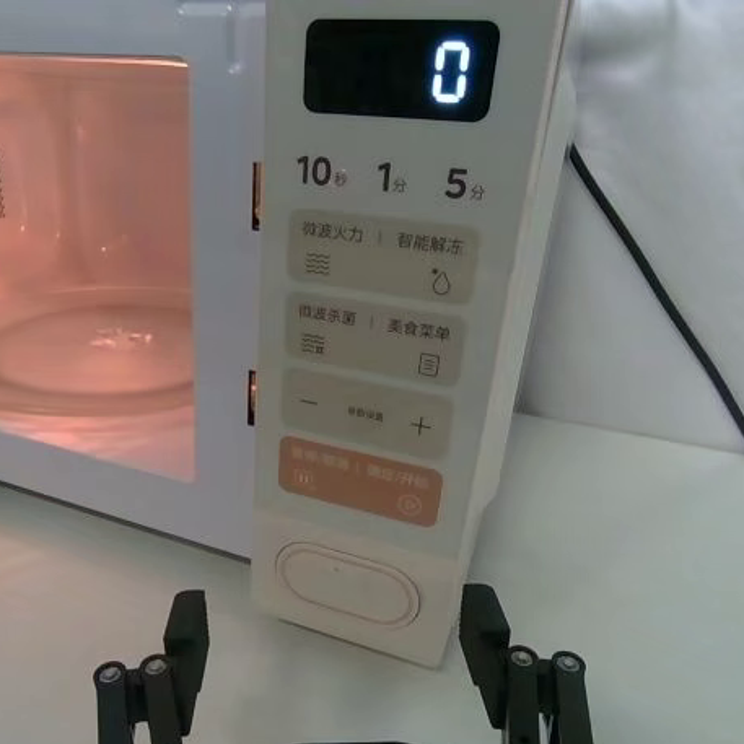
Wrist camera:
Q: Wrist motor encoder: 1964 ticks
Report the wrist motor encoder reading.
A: The wrist motor encoder reads 1964 ticks.
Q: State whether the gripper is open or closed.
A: It is open.
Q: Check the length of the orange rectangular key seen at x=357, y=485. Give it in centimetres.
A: 5.8
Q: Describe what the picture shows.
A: A white microwave with a lit display and Chinese-labelled controls stands on a white surface, with two black gripper fingers in front of it.
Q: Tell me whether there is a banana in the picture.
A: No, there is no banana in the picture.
